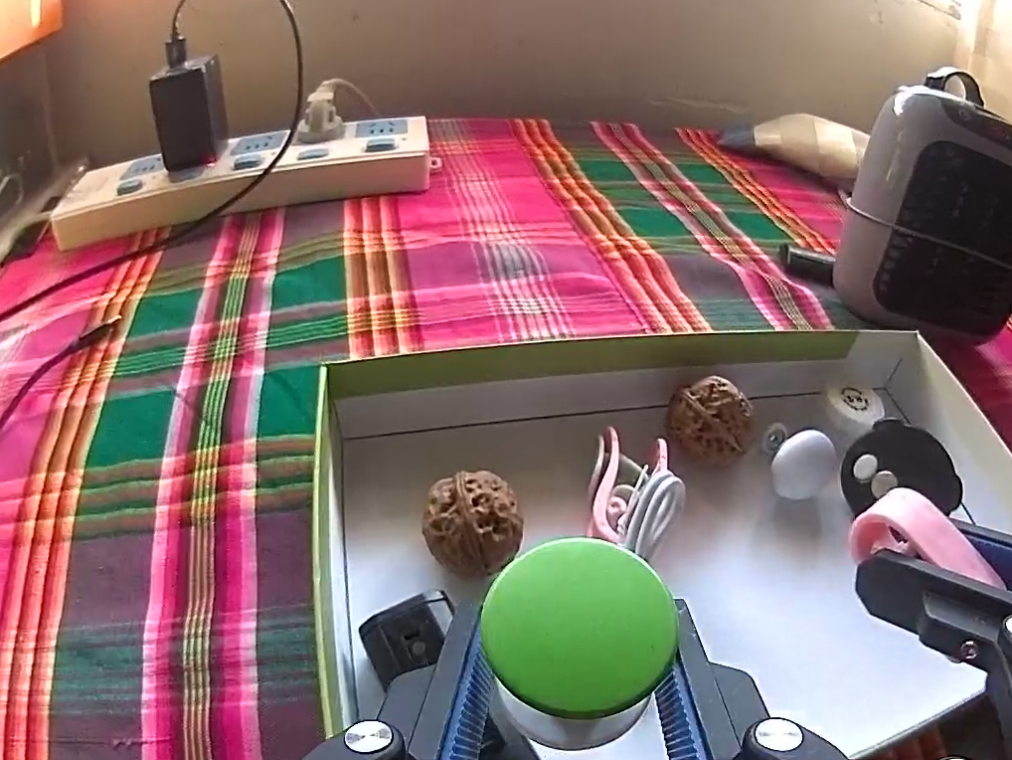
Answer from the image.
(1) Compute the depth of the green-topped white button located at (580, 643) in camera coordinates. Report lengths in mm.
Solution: 99 mm
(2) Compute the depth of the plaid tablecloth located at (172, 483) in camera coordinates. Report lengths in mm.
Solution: 183 mm
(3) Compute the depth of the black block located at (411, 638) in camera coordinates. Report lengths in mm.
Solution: 141 mm
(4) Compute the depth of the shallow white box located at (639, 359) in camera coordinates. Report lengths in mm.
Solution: 209 mm
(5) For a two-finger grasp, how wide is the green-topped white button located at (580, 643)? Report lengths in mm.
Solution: 33 mm
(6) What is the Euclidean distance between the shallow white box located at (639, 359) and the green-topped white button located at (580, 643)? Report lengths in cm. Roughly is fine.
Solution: 13 cm
